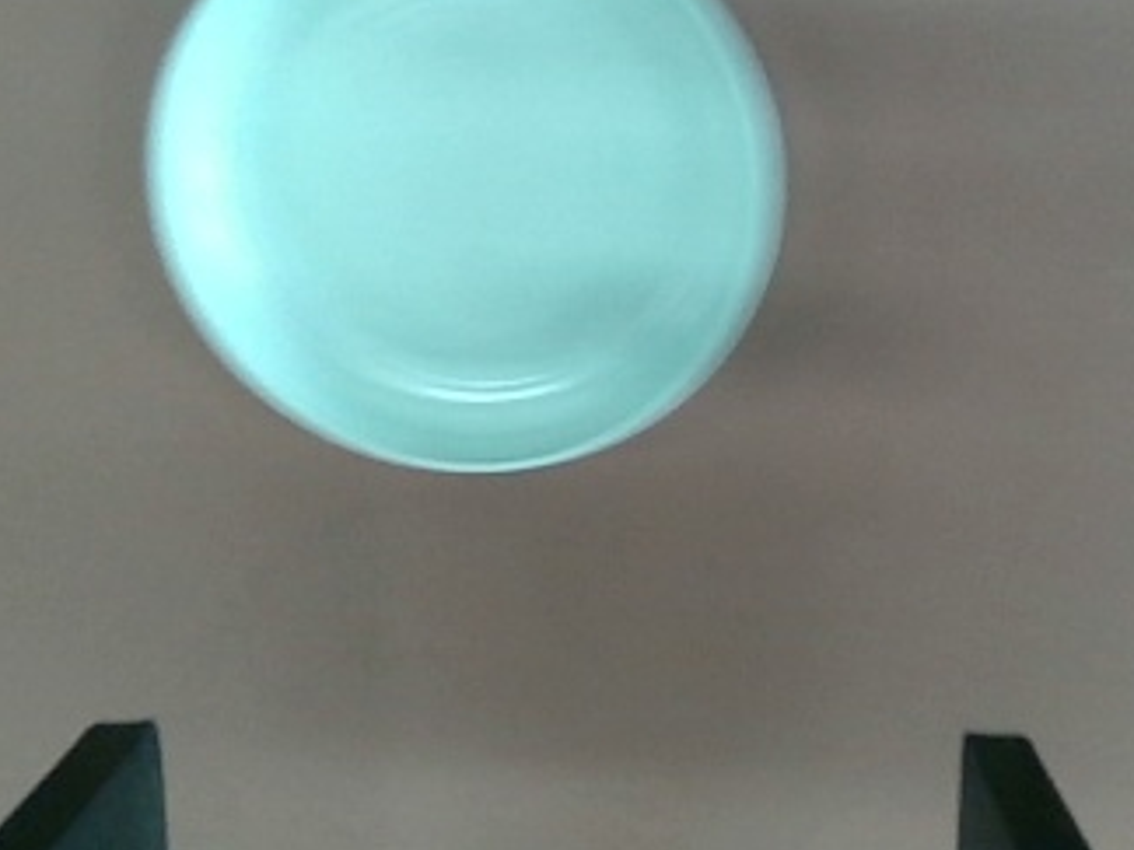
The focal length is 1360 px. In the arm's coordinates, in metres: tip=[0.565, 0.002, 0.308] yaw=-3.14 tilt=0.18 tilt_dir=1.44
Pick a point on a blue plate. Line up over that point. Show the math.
Blue plate: at (470, 173)
Going straight down, the gripper lands at: (642, 181)
Gap right in the picture: about -0.058 m
Gap up in the picture: about 0.003 m
Picture right, in the arm's axes = (cos(yaw), sin(yaw)) = (cos(-3.14), sin(-3.14)) = (-1.000, -0.002)
Picture up, in the arm's axes = (-sin(yaw), cos(yaw)) = (0.002, -1.000)
Move = gap right * picture right + gap up * picture up = -0.058 * (-1.000, -0.002) + 0.003 * (0.002, -1.000) = (0.058, -0.003) m
Target = tip + move = (0.565, 0.002) + (0.058, -0.003) = (0.623, -0.001) m
Distance to move = sqrt(0.058^2 + (-0.003)^2) = 0.058 m
Lined up before the move (within 0.02 m)? 0.058 >= 0.02, so no
